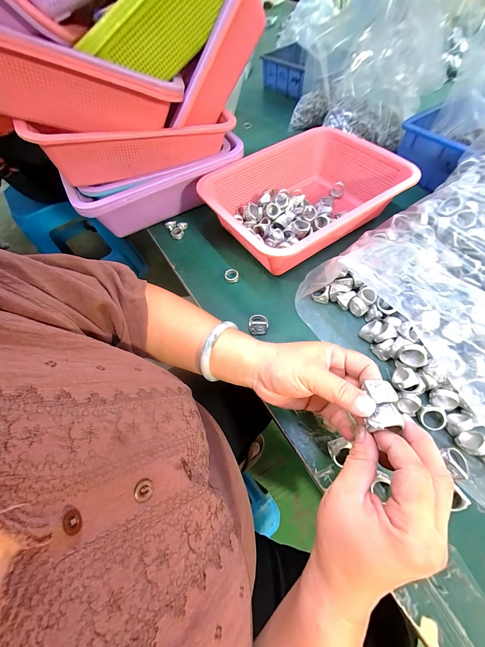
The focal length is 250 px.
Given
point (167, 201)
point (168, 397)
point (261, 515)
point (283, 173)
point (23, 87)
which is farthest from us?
point (261, 515)

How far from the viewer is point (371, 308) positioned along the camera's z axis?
34.1 centimetres

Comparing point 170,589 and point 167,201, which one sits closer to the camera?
point 170,589

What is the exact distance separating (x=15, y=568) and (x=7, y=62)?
431 millimetres

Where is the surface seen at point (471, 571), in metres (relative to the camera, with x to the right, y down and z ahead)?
(0.201, 0.218, 0.219)

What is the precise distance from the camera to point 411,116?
462mm

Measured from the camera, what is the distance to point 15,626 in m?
0.107

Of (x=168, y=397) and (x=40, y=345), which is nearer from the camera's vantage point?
(x=40, y=345)

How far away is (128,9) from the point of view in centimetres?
26.4

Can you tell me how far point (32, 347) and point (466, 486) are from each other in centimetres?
39.8

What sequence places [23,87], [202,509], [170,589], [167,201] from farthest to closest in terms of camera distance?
[167,201] → [23,87] → [202,509] → [170,589]

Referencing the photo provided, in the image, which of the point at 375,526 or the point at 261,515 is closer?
the point at 375,526

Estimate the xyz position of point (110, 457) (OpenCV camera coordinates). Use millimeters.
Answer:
(-88, 90, 167)

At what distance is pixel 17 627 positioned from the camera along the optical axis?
4.21 inches

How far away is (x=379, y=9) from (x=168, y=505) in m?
0.918

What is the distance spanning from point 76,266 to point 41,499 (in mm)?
204

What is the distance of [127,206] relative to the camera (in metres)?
0.394

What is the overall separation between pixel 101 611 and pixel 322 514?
14.1 centimetres

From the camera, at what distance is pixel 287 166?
0.479 metres

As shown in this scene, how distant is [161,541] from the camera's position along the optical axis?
0.162 meters

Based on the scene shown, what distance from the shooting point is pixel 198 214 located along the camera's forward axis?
0.484 m

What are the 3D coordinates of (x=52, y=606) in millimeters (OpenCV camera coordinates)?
(-92, 138, 121)

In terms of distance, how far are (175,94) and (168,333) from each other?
11.83 inches
